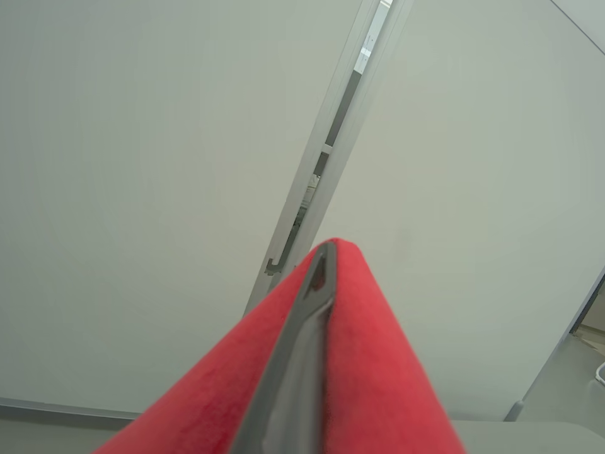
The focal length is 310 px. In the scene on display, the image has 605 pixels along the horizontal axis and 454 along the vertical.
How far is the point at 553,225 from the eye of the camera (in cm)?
79.2

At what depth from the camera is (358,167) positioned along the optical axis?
62.8 centimetres

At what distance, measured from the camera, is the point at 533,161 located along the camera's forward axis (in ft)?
2.357

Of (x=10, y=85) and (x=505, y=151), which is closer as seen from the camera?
(x=10, y=85)

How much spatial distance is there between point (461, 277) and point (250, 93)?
662mm

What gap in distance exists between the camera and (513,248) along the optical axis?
2.568 feet

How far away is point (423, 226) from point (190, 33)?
0.591 metres

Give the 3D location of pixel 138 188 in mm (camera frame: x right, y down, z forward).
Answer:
(-283, -67, 552)

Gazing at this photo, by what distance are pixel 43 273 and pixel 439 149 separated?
0.802 metres

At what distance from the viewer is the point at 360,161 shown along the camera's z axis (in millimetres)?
625

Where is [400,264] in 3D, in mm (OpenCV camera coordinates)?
(233, 90, 717)

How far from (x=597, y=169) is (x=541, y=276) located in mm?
333

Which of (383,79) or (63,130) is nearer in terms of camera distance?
(63,130)

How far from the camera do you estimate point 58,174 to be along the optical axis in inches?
20.47

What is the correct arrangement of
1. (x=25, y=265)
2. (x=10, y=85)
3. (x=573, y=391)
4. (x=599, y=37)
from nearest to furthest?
(x=10, y=85) → (x=25, y=265) → (x=599, y=37) → (x=573, y=391)

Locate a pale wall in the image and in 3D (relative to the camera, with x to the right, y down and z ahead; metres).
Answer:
[113,158], at (-0.314, -0.114, 0.530)

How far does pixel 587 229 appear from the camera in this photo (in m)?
0.828

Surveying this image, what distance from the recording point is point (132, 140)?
0.528 m
